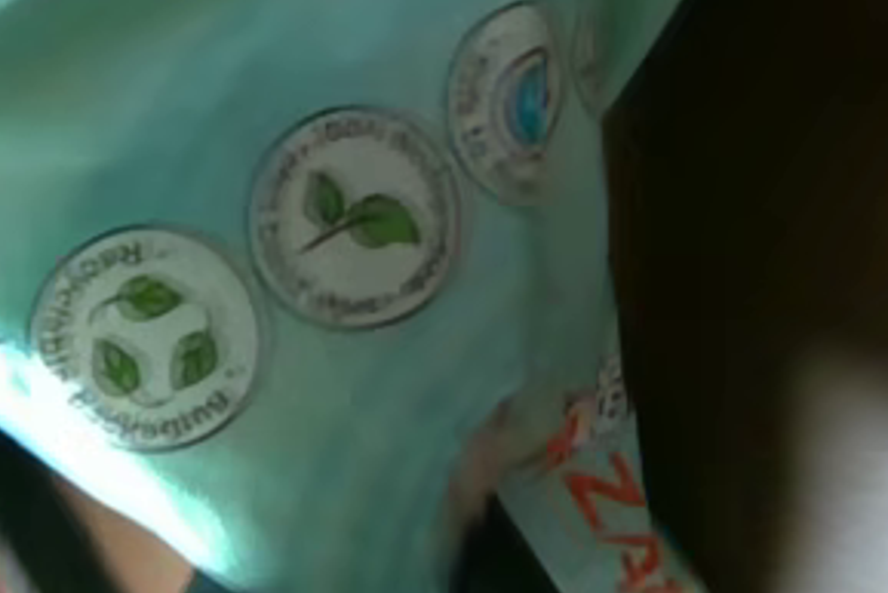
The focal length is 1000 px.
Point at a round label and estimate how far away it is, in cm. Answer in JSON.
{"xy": [354, 207], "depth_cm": 8.0}
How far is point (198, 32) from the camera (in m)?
0.083
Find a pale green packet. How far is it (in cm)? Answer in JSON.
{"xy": [176, 167], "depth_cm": 8.0}
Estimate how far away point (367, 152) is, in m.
0.080
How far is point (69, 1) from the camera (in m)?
0.088
